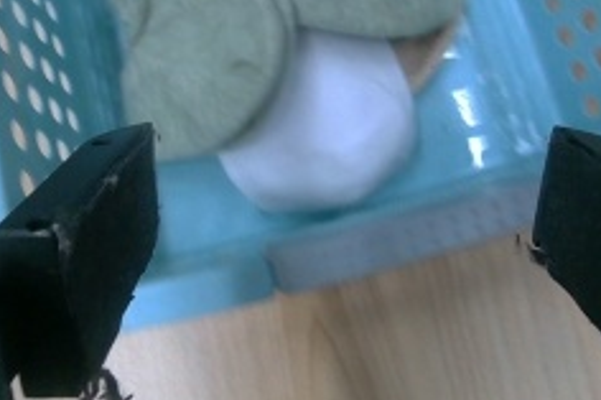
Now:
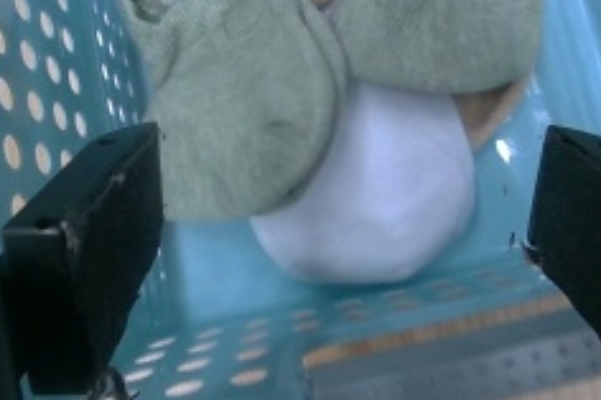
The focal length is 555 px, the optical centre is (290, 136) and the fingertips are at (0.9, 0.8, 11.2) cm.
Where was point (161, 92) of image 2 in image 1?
[136, 48]
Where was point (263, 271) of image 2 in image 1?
[233, 203]
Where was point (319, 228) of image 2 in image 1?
[280, 159]
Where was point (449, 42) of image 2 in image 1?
out of view
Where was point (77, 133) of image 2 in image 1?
[63, 89]
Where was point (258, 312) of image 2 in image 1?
[232, 240]
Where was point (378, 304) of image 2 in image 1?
[337, 224]
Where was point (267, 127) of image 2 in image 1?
[229, 70]
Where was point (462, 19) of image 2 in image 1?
out of view
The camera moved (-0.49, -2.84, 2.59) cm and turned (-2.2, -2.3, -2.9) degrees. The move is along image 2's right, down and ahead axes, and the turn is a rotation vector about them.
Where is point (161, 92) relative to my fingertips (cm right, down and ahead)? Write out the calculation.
In image 1: (136, 48)
Lens distortion: small
Corrected for the turn = (136, 48) rotated by (2.2, 2.3, 2.9) degrees = (164, 20)
Parallax in y = 20 − 92 = -72 px
Pixels from centre = 20 − 136 = -116 px
Depth = (focal length × move down − pixels from centre × move ahead) ÷ parallax = (555 × (-2.84) − (-116) × 2.59) ÷ (-72) = (-1576.2 − (-300.44)) ÷ (-72) = -1275.76 ÷ (-72) = 17.7 cm
Right of the camera = (x − centre x) × depth ÷ focal length = (161 − 290) × 17.7 ÷ 555 = -4.1 cm
Down from the camera = (y − centre y) × depth ÷ focal length = (92 − 136) × 17.7 ÷ 555 = -1.4 cm
From the fingertips = (right, down, depth) − fingertips = (-4.1, -1.4, 17.7) − (0.9, 0.8, 11.2) = (-5.0, -2.2, 6.5) cm
Would the fingertips close on that exact spot? no
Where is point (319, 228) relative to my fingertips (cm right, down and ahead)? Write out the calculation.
In image 1: (280, 159)
Lens distortion: small
Corrected for the turn = (280, 159) rotated by (2.2, 2.3, 2.9) degrees = (302, 138)
Parallax in y = 138 − 228 = -90 px
Pixels from centre = 138 − 136 = 2 px
Depth = (focal length × move down − pixels from centre × move ahead) ÷ parallax = (555 × (-2.84) − 2 × 2.59) ÷ (-90) = (-1576.2 − 5.18) ÷ (-90) = -1581.38 ÷ (-90) = 17.6 cm
Right of the camera = (x − centre x) × depth ÷ focal length = (319 − 290) × 17.6 ÷ 555 = 0.9 cm
Down from the camera = (y − centre y) × depth ÷ focal length = (228 − 136) × 17.6 ÷ 555 = 2.9 cm
From the fingertips = (right, down, depth) − fingertips = (0.9, 2.9, 17.6) − (0.9, 0.8, 11.2) = (0.0, 2.1, 6.4) cm
Would the fingertips close on that exact spot? no
